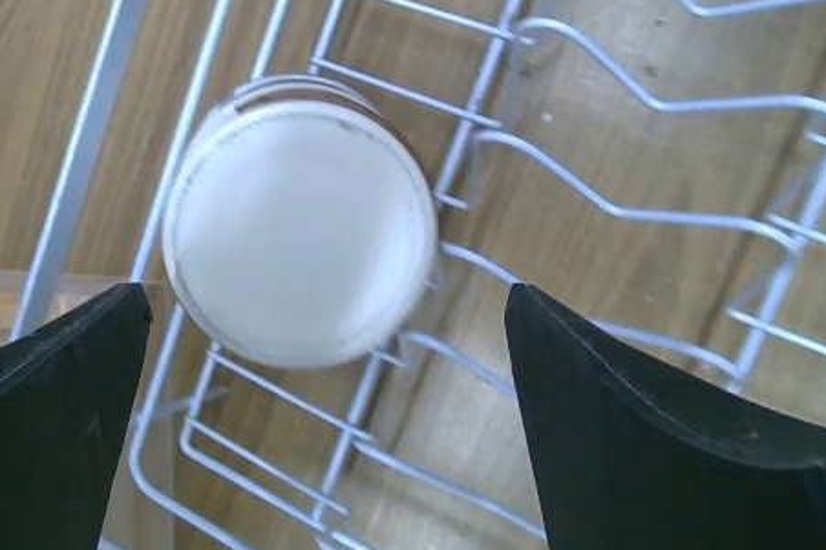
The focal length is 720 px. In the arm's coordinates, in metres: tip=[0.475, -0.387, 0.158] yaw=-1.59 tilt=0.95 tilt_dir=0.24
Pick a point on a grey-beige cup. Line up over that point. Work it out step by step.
Grey-beige cup: at (300, 222)
Spot straight below the gripper: (349, 296)
Offset right in the image ≈ -0.009 m
Offset up in the image ≈ 0.017 m
Image right, in the arm's axes = (cos(yaw), sin(yaw)) = (cos(-1.59), sin(-1.59)) = (-0.019, -1.000)
Image up, in the arm's axes = (-sin(yaw), cos(yaw)) = (1.000, -0.019)
Move = offset right * image right + offset up * image up = -0.009 * (-0.019, -1.000) + 0.017 * (1.000, -0.019) = (0.017, 0.009) m
Goal = tip + move = (0.475, -0.387) + (0.017, 0.009) = (0.492, -0.378) m
Distance to move = sqrt(0.017^2 + 0.009^2) = 0.019 m
Lined up already (within 0.02 m)? 0.019 < 0.02, so yes
